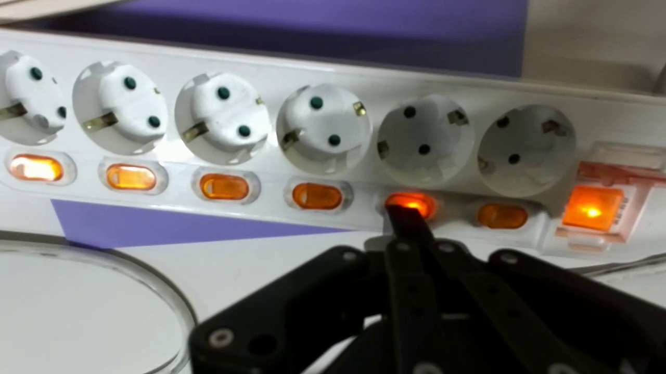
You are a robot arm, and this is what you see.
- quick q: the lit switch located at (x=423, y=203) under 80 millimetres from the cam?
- Nope
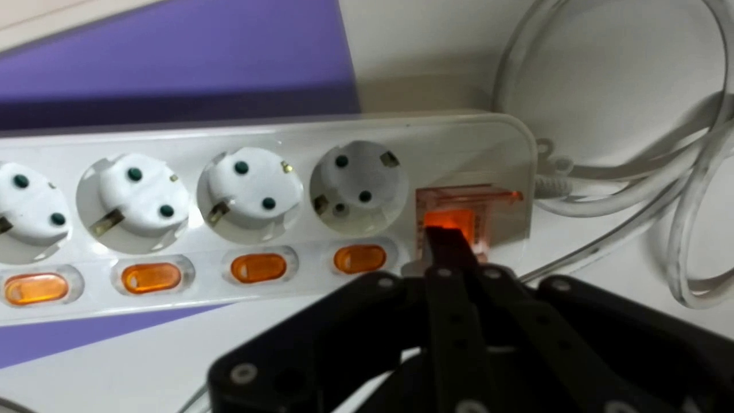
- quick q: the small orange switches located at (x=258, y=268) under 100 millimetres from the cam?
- Nope
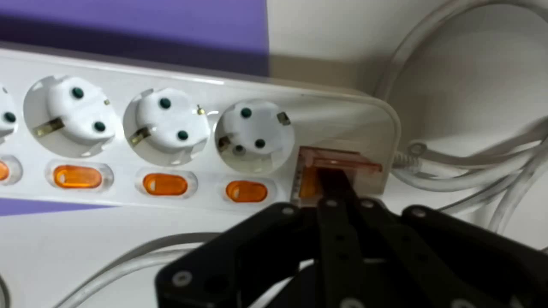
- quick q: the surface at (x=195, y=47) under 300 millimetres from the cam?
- Yep
